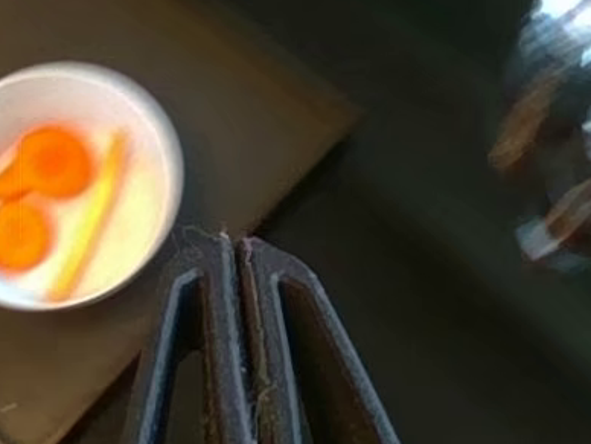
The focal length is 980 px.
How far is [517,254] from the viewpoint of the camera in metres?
0.525

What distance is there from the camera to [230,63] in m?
0.548

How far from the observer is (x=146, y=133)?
50.7 centimetres

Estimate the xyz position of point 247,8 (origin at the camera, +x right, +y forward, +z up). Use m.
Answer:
(-0.029, 0.562, 0.119)

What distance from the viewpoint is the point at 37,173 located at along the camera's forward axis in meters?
0.516

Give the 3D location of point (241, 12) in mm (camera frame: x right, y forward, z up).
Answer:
(-33, 561, 116)

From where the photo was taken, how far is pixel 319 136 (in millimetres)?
537

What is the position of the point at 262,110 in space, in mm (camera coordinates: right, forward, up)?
(-20, 538, 59)

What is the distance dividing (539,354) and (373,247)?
0.321 ft

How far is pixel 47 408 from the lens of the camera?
1.566 feet

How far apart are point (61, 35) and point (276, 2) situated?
4.79 inches

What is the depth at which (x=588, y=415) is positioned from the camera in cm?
49.5

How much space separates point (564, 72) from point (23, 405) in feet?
1.104

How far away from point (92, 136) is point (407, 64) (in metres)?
0.177

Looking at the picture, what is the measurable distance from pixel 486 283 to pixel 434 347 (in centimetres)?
4.4

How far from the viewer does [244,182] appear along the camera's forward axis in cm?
52.1

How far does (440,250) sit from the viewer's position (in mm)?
523
